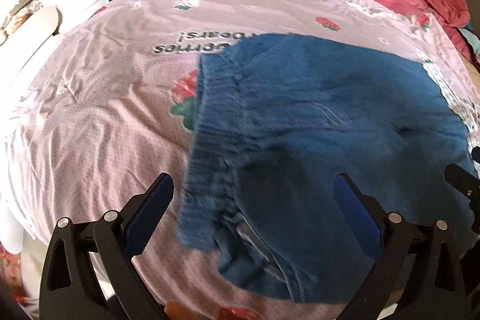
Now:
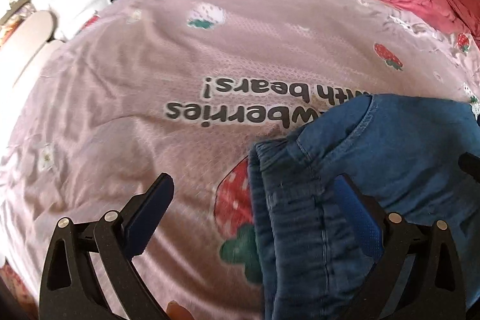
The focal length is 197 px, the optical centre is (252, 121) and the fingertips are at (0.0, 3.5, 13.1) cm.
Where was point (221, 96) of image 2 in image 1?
[189, 40]
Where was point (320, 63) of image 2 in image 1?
[259, 23]
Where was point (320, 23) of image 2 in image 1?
[269, 4]
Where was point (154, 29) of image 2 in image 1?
[150, 11]
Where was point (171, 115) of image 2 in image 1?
[157, 51]
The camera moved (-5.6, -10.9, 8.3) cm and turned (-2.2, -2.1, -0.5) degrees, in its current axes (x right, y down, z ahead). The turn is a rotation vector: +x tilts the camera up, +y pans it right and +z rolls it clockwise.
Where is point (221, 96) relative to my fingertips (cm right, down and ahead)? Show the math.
Same point in image 1: (189, 40)
Lens distortion: too large to triangulate
Estimated depth ~ 18.3 cm
Right of the camera = (x - centre x) * depth / focal length = (221 - 252) * 18.3 / 197 = -2.9 cm
Down from the camera = (y - centre y) * depth / focal length = (96 - 121) * 18.3 / 197 = -2.3 cm
From the fingertips = (right, down, depth) - fingertips = (-2.9, -2.3, 18.3) - (0.0, 3.5, 13.1) = (-2.9, -5.8, 5.2) cm
Is that point where the fingertips would close? no
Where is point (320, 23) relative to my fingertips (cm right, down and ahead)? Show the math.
Same point in image 1: (269, 4)
Lens distortion: too large to triangulate
Estimated depth ~ 27.6 cm
Right of the camera ~ 11.0 cm
Down from the camera ~ -16.0 cm
From the fingertips = (right, down, depth) - fingertips = (11.0, -16.0, 27.6) - (0.0, 3.5, 13.1) = (11.0, -19.5, 14.5) cm
Is that point where the fingertips would close? no
